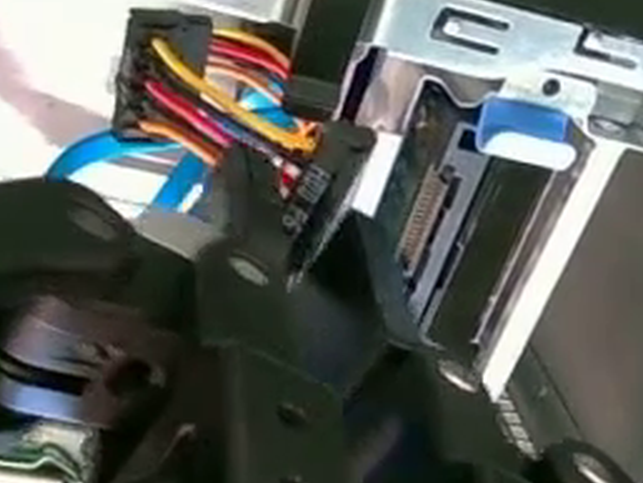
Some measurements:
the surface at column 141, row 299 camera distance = 12 cm
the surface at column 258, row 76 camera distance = 18 cm
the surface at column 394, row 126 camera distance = 19 cm
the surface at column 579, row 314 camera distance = 31 cm
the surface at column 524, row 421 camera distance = 31 cm
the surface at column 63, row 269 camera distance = 10 cm
